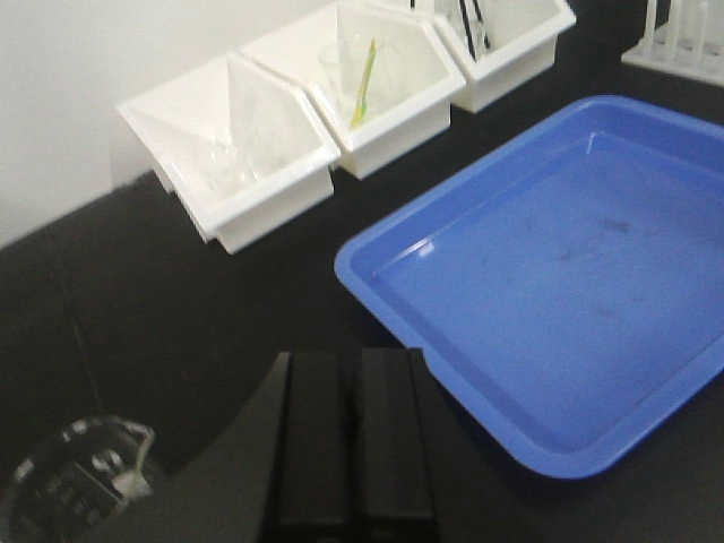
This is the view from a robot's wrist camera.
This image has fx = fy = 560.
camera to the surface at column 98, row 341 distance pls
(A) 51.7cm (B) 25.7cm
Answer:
A
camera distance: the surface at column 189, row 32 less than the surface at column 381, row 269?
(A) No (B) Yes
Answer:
A
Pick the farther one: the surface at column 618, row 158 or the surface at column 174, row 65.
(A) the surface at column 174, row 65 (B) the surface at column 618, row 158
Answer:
A
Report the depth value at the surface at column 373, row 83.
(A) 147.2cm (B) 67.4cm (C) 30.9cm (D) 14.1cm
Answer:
B
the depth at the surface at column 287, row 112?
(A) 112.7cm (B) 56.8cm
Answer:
B
